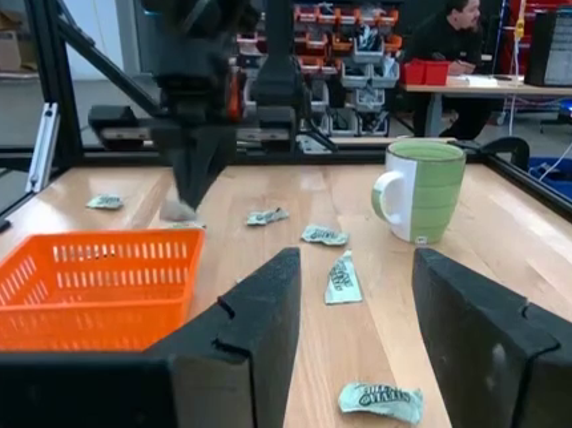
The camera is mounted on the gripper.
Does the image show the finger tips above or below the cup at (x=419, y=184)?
below
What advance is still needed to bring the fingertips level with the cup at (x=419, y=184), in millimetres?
roughly 333mm
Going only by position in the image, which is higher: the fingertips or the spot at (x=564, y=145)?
the spot at (x=564, y=145)
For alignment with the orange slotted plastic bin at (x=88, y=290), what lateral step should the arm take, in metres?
left by 0.215m
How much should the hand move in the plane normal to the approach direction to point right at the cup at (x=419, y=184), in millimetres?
right by 101mm; down by 95mm
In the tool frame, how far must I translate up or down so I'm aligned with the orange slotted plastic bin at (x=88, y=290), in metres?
down by 0.163m
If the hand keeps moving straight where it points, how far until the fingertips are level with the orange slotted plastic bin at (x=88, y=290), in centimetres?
roughly 23.6cm
